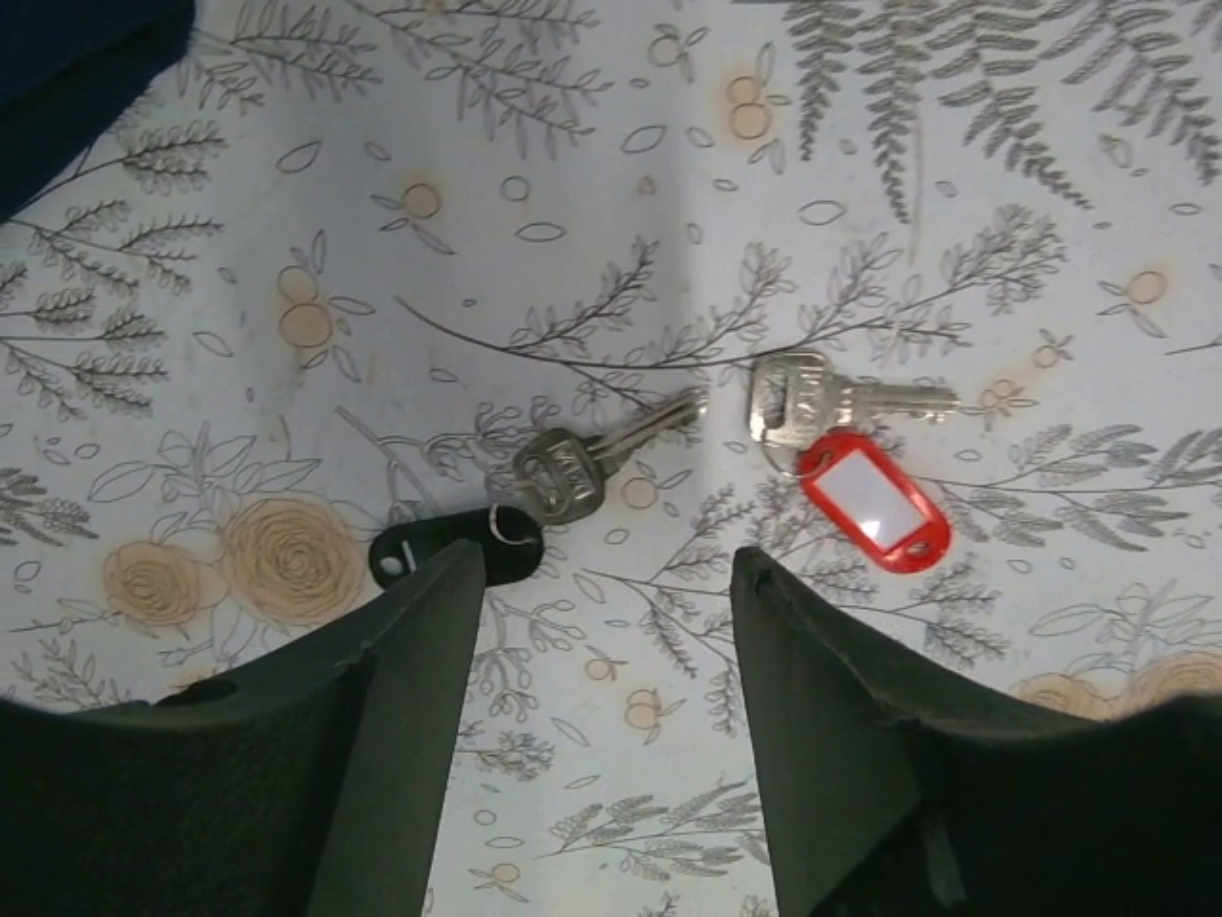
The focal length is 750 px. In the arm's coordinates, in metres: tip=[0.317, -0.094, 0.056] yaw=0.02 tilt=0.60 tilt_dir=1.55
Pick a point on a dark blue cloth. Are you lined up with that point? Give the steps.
Dark blue cloth: at (79, 58)
Spot straight below the gripper: (594, 490)
Offset right in the image ≈ -0.103 m
Offset up in the image ≈ 0.097 m
Image right, in the arm's axes = (cos(yaw), sin(yaw)) = (cos(0.02), sin(0.02)) = (1.000, 0.020)
Image up, in the arm's axes = (-sin(yaw), cos(yaw)) = (-0.020, 1.000)
Move = offset right * image right + offset up * image up = -0.103 * (1.000, 0.020) + 0.097 * (-0.020, 1.000) = (-0.105, 0.095) m
Target = tip + move = (0.317, -0.094) + (-0.105, 0.095) = (0.212, 0.001) m
Length of the move = sqrt((-0.105)^2 + 0.095^2) = 0.142 m
Lined up (within 0.02 m)? 0.142 >= 0.02, so no
